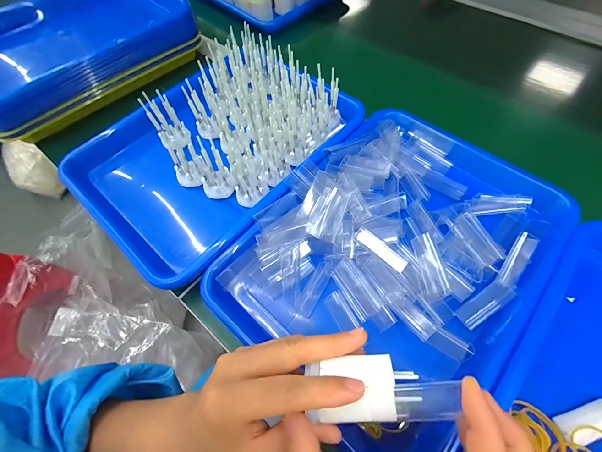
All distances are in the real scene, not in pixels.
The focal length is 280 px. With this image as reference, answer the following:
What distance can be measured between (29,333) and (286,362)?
68.3cm

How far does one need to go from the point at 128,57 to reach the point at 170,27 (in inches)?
3.35

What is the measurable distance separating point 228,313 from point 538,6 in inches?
66.92

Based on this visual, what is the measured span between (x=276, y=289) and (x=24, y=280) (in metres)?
0.623

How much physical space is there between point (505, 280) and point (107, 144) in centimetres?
46.8

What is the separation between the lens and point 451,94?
1.407m

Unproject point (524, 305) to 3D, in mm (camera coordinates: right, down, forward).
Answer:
(195, 69, 245)

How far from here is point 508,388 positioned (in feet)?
0.696

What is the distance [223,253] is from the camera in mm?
282

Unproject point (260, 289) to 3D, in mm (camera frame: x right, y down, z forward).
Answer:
(-41, 65, 289)

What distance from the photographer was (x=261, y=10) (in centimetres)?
51.7

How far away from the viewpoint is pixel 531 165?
1291mm

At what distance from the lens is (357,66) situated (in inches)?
53.95

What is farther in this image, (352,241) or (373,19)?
(373,19)

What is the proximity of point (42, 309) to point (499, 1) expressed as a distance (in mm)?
1906

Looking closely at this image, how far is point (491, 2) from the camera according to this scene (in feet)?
3.934

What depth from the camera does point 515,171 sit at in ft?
1.040

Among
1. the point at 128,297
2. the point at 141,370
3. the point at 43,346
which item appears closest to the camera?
the point at 141,370

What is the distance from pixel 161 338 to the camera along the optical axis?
0.675m

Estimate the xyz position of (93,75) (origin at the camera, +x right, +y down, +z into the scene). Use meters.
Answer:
(-0.270, -0.195, 0.367)

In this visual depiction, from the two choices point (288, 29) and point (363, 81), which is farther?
point (363, 81)

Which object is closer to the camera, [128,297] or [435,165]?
[435,165]

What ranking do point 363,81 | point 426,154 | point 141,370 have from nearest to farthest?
point 141,370
point 426,154
point 363,81
